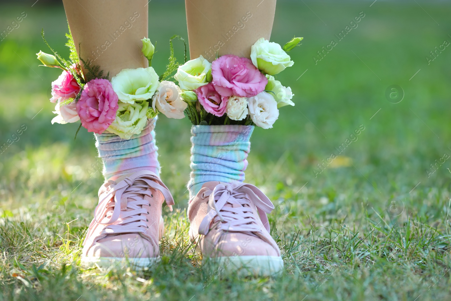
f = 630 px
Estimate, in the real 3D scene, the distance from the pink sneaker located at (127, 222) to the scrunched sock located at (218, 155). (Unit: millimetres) My estimate is 144 millimeters.
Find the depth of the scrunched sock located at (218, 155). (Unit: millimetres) Estimated at 813 millimeters.
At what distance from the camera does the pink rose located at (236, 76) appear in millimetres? Maybe 778 millimeters.
